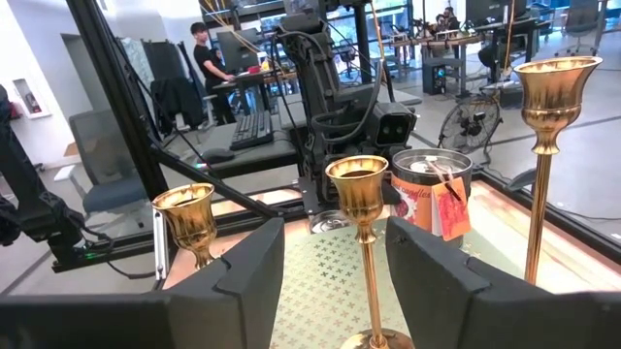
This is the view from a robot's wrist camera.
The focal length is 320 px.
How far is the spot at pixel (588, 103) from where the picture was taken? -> about 360 cm
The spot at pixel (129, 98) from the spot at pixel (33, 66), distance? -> about 512 cm
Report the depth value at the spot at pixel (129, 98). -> about 60 cm
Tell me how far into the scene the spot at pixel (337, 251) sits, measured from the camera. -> about 61 cm
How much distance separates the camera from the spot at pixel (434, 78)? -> about 499 cm
